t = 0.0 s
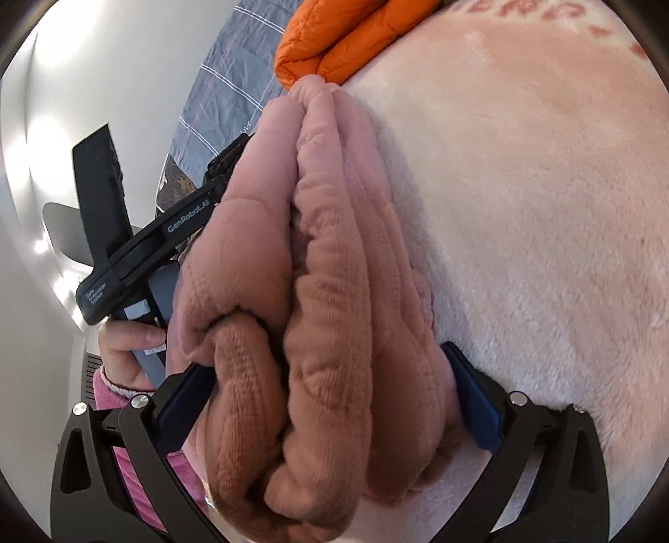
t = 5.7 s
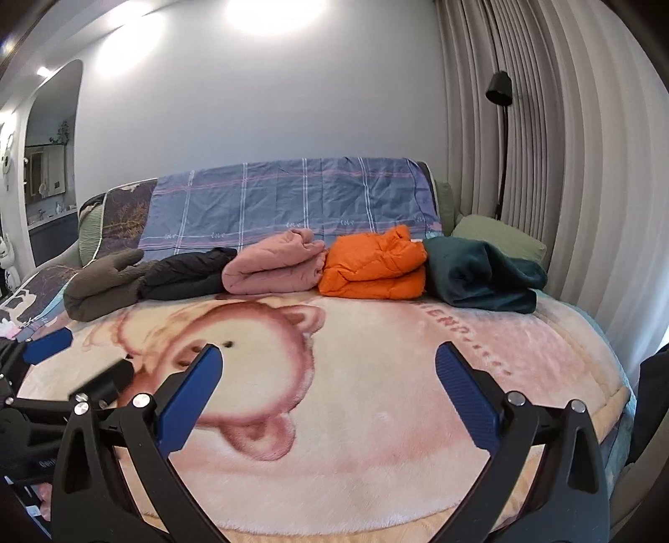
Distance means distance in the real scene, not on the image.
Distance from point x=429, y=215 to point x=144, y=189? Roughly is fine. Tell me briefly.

Between point x=144, y=189 and point x=429, y=215, the distance is 1602 millimeters.

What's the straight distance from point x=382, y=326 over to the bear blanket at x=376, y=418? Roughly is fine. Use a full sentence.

The 3D distance between point x=382, y=326 and the bear blanket at x=376, y=418 comes to 178 millimeters.

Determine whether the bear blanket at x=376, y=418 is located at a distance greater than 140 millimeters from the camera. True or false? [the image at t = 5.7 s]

true

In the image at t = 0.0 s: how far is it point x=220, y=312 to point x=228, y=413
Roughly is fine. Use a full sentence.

Measured point to point, point x=220, y=312 and point x=228, y=413 are 33 millimeters apart.

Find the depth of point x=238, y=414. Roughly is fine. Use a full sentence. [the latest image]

The estimated depth of point x=238, y=414 from the camera is 265 millimeters.

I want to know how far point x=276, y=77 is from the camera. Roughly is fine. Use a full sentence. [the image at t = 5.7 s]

From where the picture was taken, point x=276, y=77 is about 1197 millimeters away.

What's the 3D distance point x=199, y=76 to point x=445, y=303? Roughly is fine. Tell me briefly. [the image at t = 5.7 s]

From point x=199, y=76 to point x=445, y=303 it is 1791 millimeters.

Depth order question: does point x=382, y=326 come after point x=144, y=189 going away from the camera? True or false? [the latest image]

false

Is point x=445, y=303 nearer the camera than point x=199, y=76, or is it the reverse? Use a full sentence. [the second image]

Measured from the camera, the closer of point x=445, y=303 and point x=199, y=76 is point x=445, y=303.

